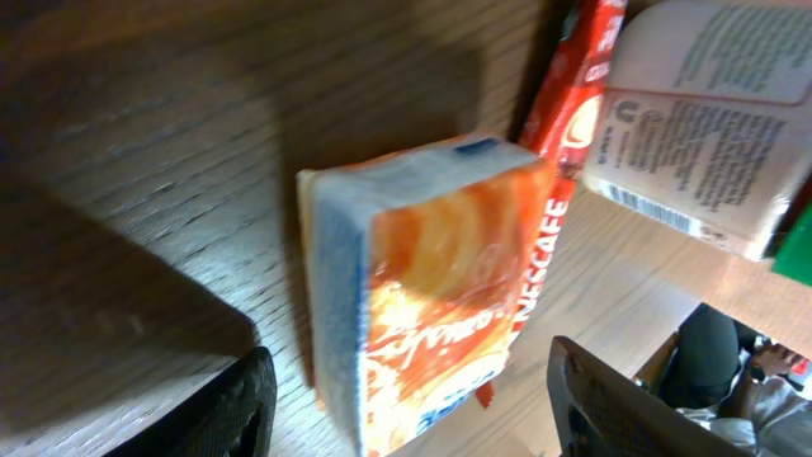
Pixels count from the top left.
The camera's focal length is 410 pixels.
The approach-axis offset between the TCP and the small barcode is 4.0cm.
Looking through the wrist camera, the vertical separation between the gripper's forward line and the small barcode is 2.4cm up.
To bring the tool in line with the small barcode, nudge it right.
